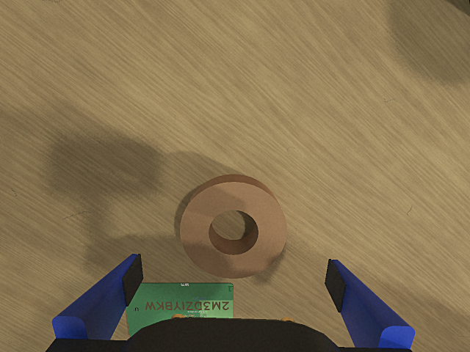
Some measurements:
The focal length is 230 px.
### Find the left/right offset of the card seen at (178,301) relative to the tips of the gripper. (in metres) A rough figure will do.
left: 0.04 m

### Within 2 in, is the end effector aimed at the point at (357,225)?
no

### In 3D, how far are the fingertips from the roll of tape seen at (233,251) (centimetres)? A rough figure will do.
around 3 cm

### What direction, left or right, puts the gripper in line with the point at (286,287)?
right

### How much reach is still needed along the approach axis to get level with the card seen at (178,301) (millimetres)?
around 40 mm

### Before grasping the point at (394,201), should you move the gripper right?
yes

